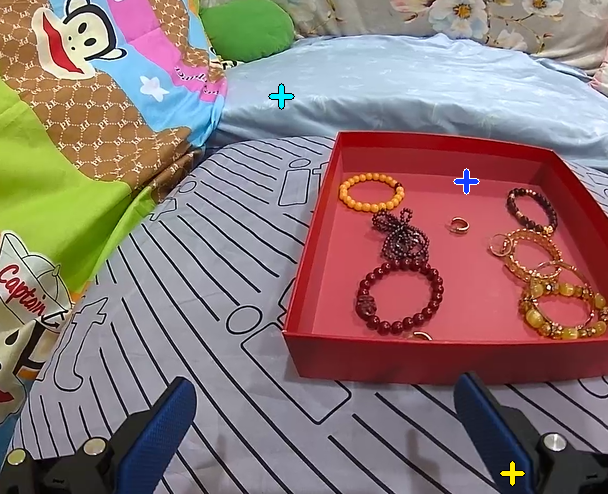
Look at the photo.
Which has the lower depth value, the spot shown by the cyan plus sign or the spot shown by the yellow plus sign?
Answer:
The closer one is the spot shown by the yellow plus sign.
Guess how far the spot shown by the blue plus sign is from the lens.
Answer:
Somewhere near 12.2 in.
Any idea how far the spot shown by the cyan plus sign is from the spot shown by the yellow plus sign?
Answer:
Somewhere around 21.7 in.
